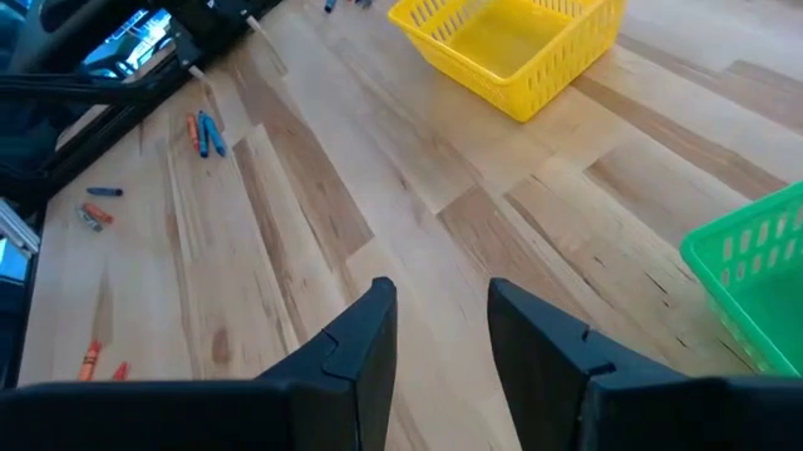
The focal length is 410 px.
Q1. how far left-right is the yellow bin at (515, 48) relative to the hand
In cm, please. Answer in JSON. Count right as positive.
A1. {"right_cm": 7.4}

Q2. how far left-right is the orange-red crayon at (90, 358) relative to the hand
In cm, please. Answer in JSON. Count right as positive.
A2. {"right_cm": -31.3}

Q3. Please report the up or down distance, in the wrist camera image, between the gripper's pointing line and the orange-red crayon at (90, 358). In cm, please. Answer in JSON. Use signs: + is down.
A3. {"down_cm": 19.7}

